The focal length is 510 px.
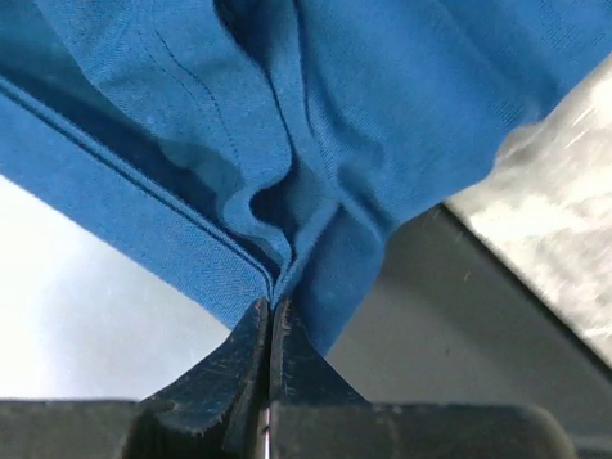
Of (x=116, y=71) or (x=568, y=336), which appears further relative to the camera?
(x=568, y=336)

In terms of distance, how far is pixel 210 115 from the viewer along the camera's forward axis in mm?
155

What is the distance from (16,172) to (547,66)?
0.166 m

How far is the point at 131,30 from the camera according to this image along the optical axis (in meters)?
0.140

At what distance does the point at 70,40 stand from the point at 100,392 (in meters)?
0.251

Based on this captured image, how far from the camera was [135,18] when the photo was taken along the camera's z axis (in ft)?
0.456

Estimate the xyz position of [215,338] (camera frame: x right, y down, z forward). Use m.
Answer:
(-0.046, 0.055, 0.253)

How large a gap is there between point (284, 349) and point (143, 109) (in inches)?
3.90

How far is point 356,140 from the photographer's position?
0.146m

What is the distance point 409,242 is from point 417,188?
0.042 m

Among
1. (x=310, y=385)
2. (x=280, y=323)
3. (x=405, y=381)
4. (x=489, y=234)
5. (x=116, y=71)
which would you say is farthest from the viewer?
(x=405, y=381)

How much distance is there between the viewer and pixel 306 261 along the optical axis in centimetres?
15.7

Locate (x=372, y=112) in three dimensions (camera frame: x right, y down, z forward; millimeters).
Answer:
(18, -32, 141)

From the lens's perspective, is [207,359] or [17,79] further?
[17,79]

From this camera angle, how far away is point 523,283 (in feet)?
0.579

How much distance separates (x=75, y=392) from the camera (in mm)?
339

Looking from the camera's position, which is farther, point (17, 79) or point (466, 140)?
point (17, 79)

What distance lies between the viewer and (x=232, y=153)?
161mm

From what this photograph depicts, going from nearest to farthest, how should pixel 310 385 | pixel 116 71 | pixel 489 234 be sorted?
1. pixel 310 385
2. pixel 116 71
3. pixel 489 234

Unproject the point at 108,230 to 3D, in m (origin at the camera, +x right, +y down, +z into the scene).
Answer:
(-0.067, 0.000, 0.169)

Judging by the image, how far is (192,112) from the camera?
0.516ft

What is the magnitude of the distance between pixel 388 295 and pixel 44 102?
0.141 m
